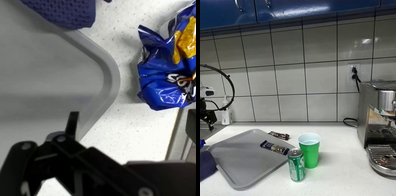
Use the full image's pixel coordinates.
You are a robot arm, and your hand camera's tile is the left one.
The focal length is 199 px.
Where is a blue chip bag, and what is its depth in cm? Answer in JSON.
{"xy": [175, 65], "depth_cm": 22.1}
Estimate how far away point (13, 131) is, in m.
0.300
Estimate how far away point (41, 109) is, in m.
0.290
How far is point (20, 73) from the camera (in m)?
0.260
